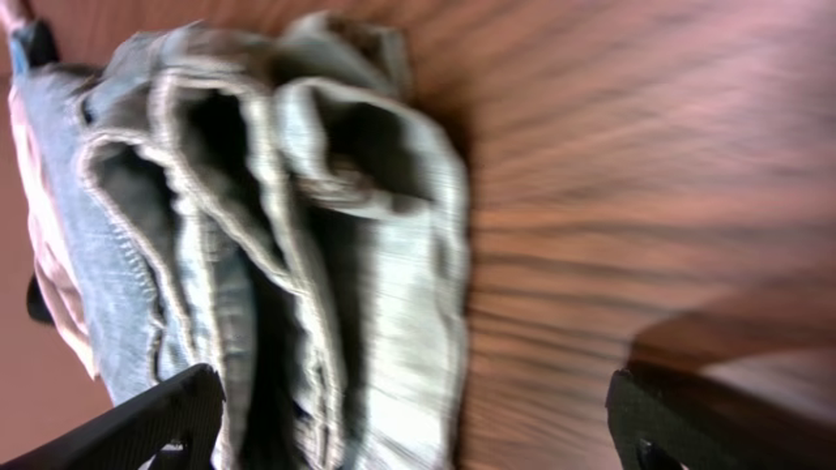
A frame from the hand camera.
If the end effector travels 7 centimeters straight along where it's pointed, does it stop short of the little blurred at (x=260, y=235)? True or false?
False

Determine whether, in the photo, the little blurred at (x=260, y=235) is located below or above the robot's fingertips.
Above

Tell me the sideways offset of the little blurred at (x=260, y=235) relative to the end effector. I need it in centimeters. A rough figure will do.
4 centimeters to the left

